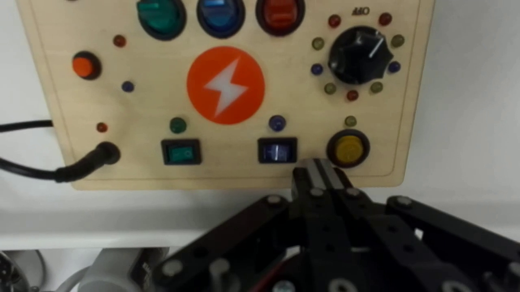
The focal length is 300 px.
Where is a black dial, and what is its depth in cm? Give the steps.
Position in the image: (359, 55)
Endpoints: (350, 28), (368, 81)
Apparent size = sqrt((368 - 350)**2 + (81 - 28)**2) = 56 px
Physical size ~ 2.4 cm
Distance from the camera = focal length * physical size / apparent size = 300 * 2.4 / 56 = 12.9 cm
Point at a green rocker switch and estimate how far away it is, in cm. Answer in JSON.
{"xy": [181, 153], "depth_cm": 16.2}
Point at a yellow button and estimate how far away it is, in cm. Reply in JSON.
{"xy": [348, 149], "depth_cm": 15.4}
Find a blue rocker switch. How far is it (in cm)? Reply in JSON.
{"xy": [278, 151], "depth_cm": 15.9}
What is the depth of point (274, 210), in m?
0.114
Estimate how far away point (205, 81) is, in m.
0.149
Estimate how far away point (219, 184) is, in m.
0.172
